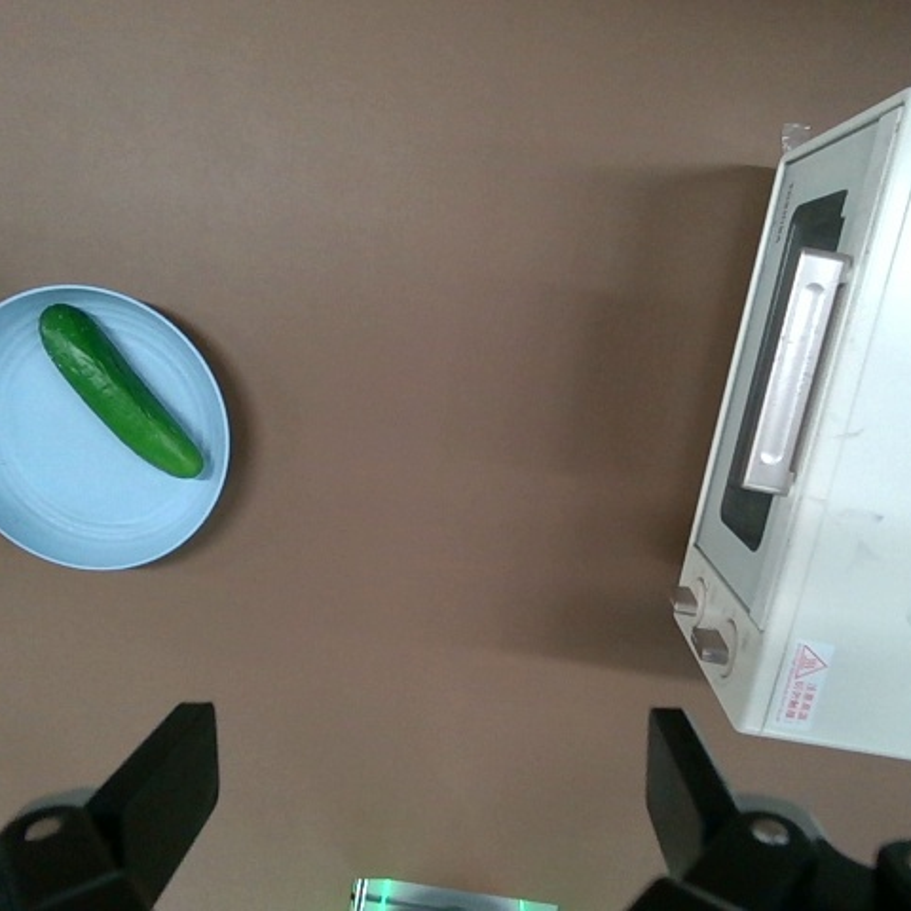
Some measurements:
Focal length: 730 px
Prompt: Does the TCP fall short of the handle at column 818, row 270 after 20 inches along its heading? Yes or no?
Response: no

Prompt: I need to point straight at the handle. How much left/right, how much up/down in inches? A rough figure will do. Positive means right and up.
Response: 7, 5

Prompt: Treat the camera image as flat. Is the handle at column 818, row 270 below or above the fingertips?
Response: above

